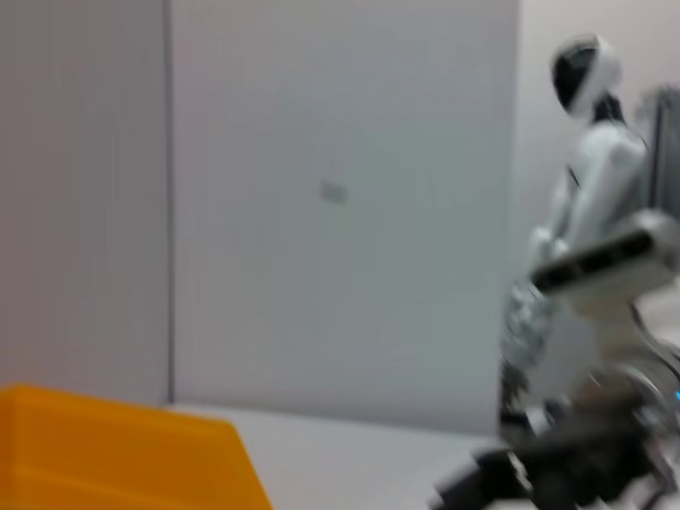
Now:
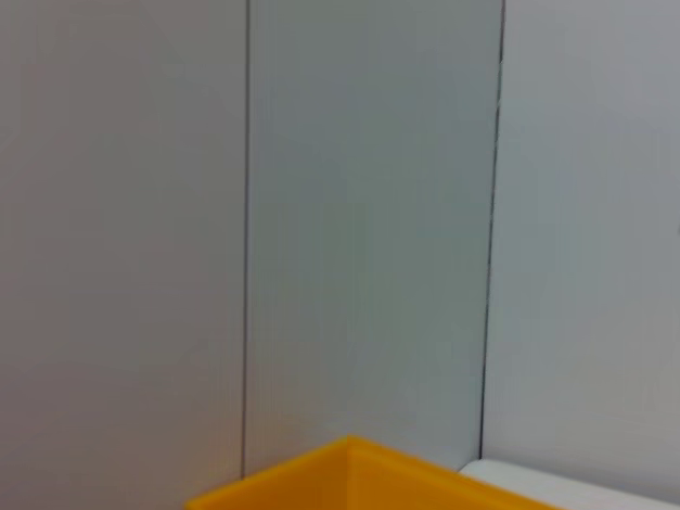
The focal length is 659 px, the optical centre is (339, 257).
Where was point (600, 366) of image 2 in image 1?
[265, 312]
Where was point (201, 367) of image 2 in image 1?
out of view
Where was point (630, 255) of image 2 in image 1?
[286, 218]
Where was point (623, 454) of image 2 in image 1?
[284, 384]
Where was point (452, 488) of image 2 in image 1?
[104, 415]
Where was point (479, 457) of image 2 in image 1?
[171, 401]
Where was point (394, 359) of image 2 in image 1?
[65, 315]
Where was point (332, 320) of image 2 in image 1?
out of view
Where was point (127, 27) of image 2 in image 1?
out of view
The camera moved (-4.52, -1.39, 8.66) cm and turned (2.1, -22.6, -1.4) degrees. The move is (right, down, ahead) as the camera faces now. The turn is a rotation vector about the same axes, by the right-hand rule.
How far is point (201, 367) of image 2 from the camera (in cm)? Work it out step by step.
In image 1: out of view, so can't triangulate
Depth ~ 36.8 cm
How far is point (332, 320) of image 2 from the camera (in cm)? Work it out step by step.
In image 1: out of view, so can't triangulate
Depth ~ 47.4 cm
